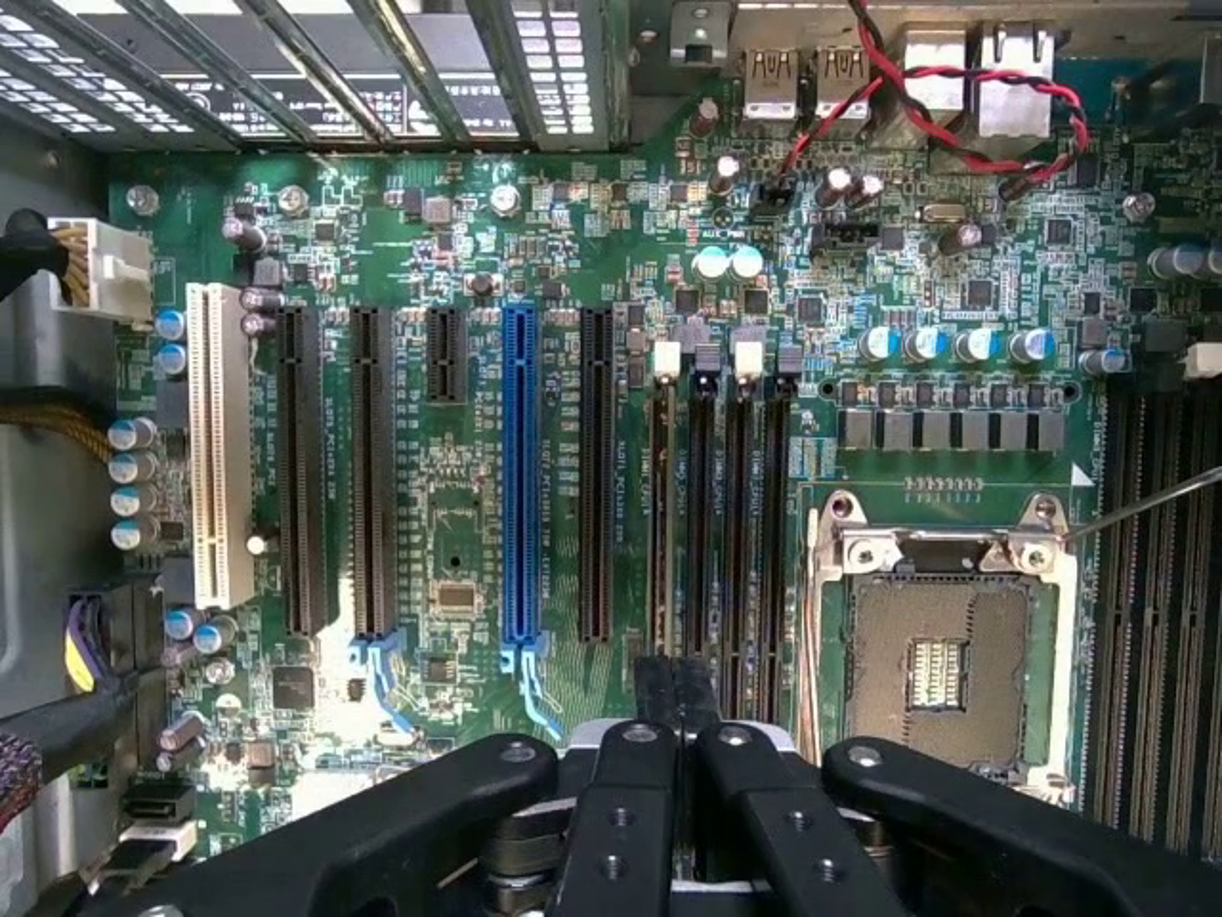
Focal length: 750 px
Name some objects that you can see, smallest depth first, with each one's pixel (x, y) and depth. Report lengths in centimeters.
white power connector: [119, 264]; 18.5 cm
green motherboard: [526, 430]; 20.0 cm
white power connector: [184, 835]; 21.1 cm

